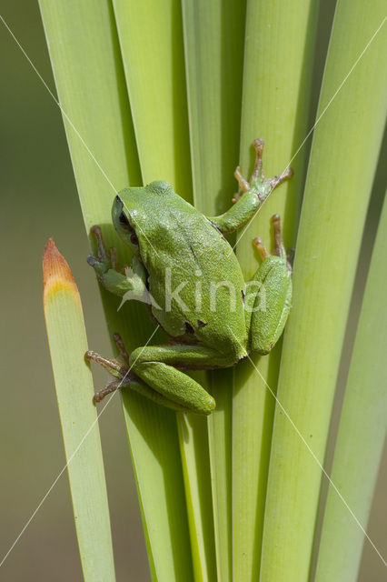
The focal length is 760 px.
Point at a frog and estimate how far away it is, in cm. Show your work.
Location: (192, 289)
Opposite edges: (167, 406), (257, 139)
Apparent size = √((257 - 167)² + (406 - 139)²) = 282 px
True size ≈ 5.9 cm
Distance = focal length × true size / apparent size = 760 × 5.9 / 282 = 15.9 cm
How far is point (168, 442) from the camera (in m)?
0.144
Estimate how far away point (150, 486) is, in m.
0.137
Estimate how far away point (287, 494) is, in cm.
12.9
